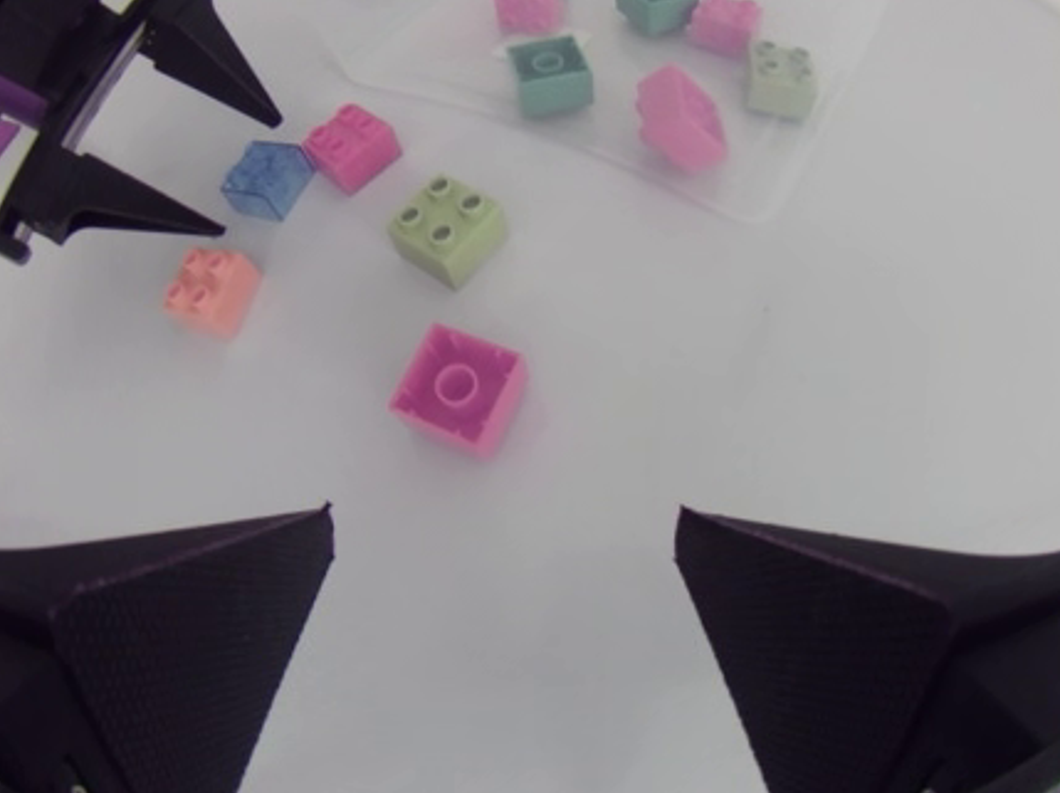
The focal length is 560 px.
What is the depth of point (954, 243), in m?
0.18
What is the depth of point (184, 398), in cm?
20.7
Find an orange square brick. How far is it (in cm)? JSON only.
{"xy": [213, 287], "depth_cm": 20.2}
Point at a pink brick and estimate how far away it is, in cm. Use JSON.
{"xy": [460, 394], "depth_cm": 17.4}
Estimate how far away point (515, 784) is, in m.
0.14
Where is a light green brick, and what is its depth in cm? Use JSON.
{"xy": [784, 85], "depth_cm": 20.1}
